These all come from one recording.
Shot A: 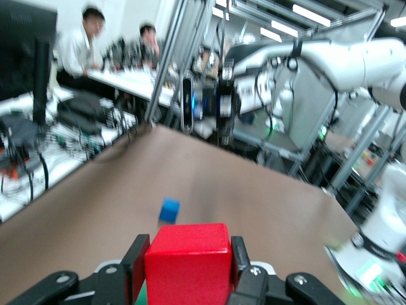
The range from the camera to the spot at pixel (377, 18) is 73.2 in.
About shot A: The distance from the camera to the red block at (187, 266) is 5.3 in.
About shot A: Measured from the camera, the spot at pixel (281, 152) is 92.9 in away.
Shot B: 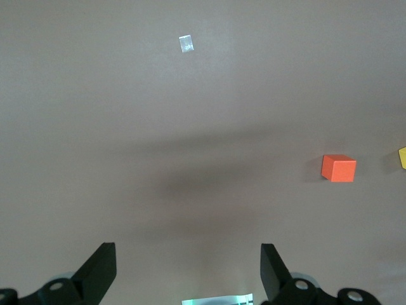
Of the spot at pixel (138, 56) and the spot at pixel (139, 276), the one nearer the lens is the spot at pixel (138, 56).
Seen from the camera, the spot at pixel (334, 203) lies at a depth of 23.6 in.
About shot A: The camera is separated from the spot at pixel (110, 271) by 4.5 in.
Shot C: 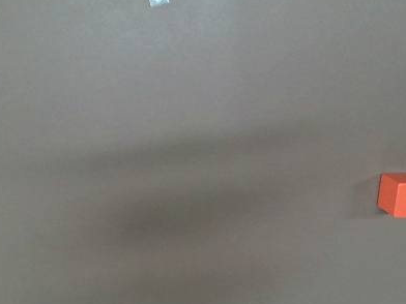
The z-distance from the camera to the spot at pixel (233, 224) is 22.7 in.
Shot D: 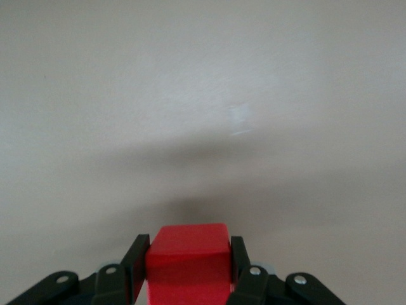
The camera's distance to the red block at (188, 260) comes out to 5.2 in.
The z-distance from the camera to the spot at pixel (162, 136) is 10.3 in.
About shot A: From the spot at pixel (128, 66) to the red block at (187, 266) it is 115.4 in.
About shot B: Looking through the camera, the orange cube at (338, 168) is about 20.8 in away.
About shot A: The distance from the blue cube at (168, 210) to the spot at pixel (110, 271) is 24.8 in.
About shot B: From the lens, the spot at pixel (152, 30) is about 19.0 in away.
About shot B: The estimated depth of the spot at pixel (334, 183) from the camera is 23.1 in.
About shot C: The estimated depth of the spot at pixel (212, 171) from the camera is 21.9 in.
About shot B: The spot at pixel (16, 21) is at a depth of 18.6 in.
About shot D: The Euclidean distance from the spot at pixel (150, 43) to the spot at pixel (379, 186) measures 11.5 in.
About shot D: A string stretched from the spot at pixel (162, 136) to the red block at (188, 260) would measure 6.0 in.
